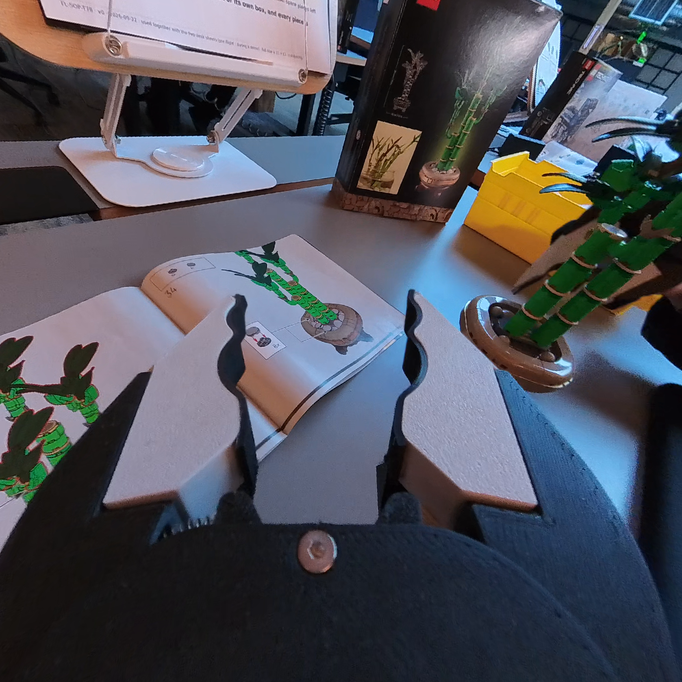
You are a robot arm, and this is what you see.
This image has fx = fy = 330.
Measured from the camera, the open instruction booklet at (114, 335) is 22.4 centimetres away.
Measured from the camera, the white document stand at (165, 161) is 38.6 centimetres away.
Measured from the camera, the spot at (212, 413) is 7.8 centimetres away.
Measured from the camera, the yellow bin at (520, 204) is 49.4 centimetres away.
